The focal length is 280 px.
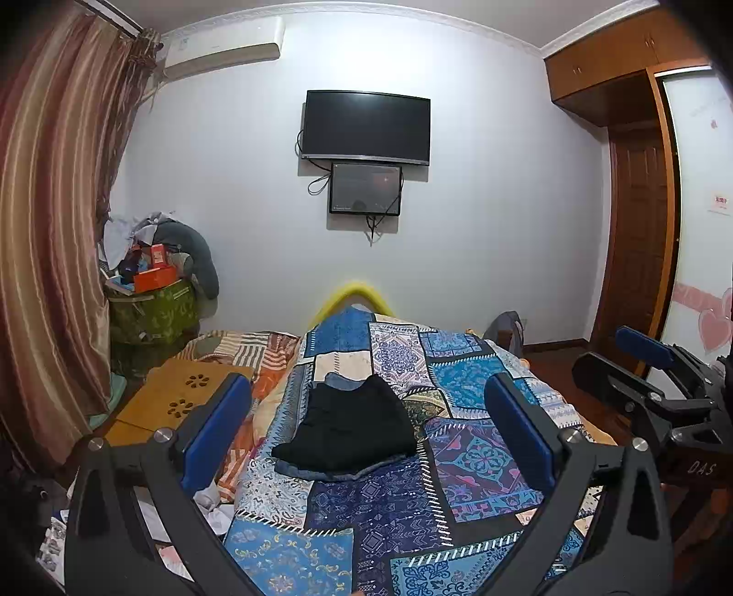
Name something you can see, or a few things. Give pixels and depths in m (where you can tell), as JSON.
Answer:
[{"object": "wooden door", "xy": [642, 239]}, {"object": "TV", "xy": [367, 126], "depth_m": 1.381}, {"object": "curtain", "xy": [51, 229]}, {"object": "cluttered green bin", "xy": [156, 312], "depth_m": 1.145}, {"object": "patterned bedspread", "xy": [390, 514], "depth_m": 0.297}, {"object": "wooden lap desk", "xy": [179, 399], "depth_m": 0.602}]

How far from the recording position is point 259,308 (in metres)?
1.671

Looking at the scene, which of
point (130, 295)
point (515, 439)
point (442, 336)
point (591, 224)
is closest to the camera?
point (515, 439)

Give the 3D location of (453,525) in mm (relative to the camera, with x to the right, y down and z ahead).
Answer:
(110, 292, 256)

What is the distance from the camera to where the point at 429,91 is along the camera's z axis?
140.1cm

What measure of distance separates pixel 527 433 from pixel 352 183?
1.549 metres

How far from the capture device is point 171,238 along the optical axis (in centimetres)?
128.1

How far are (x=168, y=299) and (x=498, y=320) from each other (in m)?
2.039

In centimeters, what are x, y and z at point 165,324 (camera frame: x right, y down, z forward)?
(-105.3, 14.8, 118.2)

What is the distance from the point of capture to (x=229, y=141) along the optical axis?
1373mm

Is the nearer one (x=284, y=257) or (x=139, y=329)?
(x=139, y=329)

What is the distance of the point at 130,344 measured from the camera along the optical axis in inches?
47.28

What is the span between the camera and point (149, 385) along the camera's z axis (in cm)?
61.7

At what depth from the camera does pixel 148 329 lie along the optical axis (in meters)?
1.158

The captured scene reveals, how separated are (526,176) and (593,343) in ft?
5.279

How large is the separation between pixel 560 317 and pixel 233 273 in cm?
251.3

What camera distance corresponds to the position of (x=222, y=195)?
1461mm
